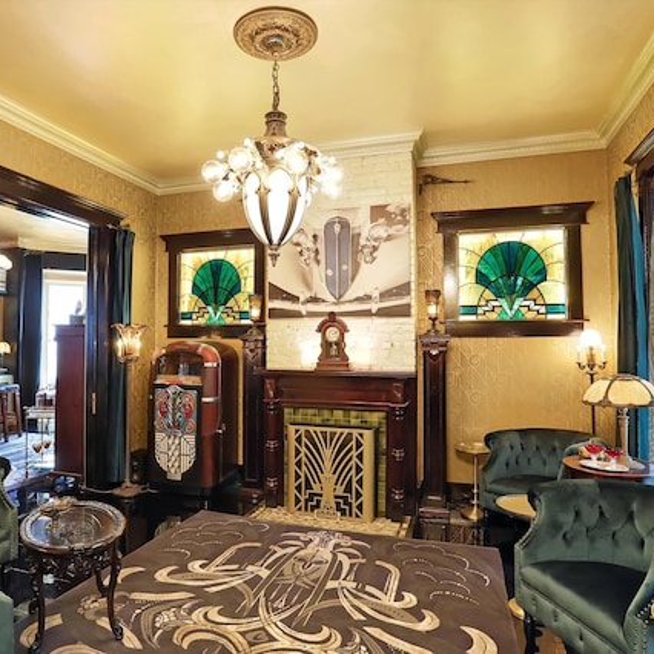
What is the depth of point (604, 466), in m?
3.113
